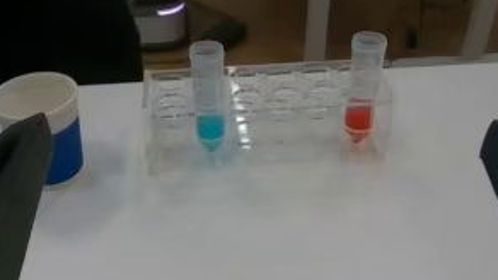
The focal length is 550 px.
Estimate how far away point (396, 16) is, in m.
2.426
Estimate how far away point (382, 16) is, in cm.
243.0
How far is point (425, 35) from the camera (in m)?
2.289
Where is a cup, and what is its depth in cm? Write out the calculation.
Location: (36, 93)
Endpoints: (16, 77), (83, 161)
Size in pixels = sqrt((83 - 16)^2 + (161 - 77)^2) = 107 px
Actual size: about 9.8 cm
Depth = focal length * actual size / size in pixels = 550 * 9.8 / 107 = 50.4 cm
